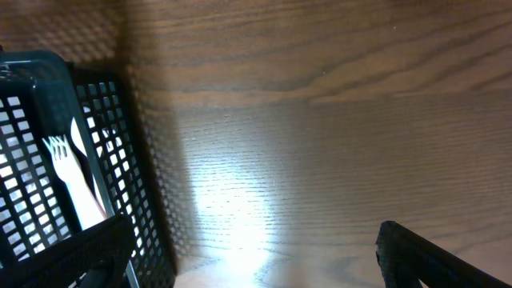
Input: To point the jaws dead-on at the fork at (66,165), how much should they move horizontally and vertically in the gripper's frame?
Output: The gripper should go 19.9 centimeters left and 6.3 centimeters down.
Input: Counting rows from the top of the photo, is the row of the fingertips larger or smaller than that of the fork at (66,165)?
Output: The row number is larger for the fingertips.
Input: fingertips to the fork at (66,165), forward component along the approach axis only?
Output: I'd say 16.5 centimeters.
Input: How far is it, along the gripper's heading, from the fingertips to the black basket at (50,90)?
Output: Estimated 18.8 centimeters.
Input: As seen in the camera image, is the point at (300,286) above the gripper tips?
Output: No.
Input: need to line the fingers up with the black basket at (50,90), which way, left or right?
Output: Left, that's it.
